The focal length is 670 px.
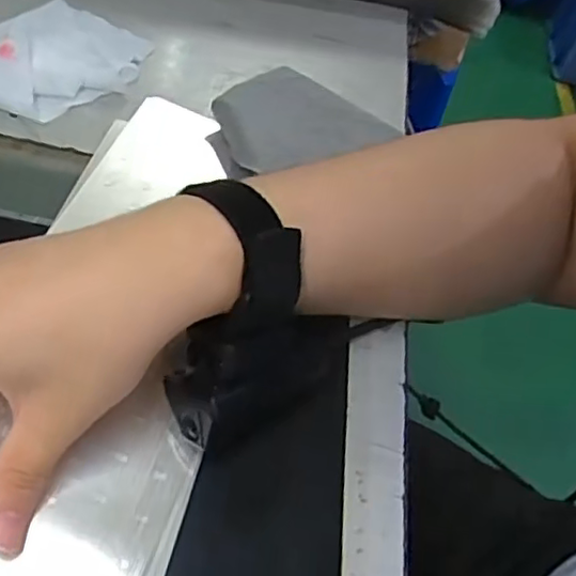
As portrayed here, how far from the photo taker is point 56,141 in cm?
37.7

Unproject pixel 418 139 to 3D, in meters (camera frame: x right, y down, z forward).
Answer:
(0.061, -0.075, 0.346)

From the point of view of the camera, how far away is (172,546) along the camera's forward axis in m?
0.260

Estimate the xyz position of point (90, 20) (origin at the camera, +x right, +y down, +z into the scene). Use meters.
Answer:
(-0.139, -0.189, 0.441)

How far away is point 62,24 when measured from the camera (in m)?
0.425

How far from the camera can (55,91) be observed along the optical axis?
0.394m

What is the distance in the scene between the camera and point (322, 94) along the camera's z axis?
1.451 feet

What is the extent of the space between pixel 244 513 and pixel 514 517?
0.355 m

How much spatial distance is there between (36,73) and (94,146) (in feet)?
0.214

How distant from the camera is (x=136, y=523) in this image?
0.862 ft

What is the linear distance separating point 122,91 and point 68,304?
22.8cm

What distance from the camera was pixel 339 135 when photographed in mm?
416

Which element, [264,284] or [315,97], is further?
[315,97]

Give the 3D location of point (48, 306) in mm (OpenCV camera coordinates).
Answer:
(-85, 6, 223)

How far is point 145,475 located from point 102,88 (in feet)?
0.817

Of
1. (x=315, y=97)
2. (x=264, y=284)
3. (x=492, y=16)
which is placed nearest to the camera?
(x=264, y=284)

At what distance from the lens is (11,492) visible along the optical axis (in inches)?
9.41

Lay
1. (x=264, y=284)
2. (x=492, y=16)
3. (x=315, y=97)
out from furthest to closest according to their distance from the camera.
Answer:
(x=492, y=16) > (x=315, y=97) > (x=264, y=284)

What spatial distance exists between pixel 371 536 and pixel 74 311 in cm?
15.4

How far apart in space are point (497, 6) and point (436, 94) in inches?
30.47

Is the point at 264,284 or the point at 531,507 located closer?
the point at 264,284

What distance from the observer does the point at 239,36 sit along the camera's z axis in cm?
47.0
